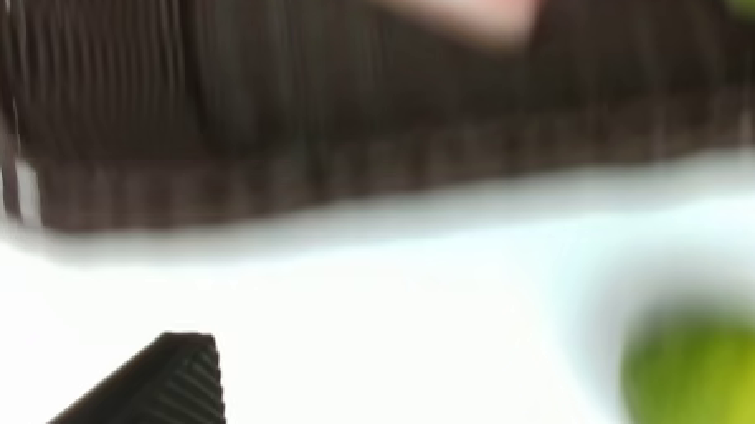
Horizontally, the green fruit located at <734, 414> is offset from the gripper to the right.
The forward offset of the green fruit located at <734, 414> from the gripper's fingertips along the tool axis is 9.9 cm.
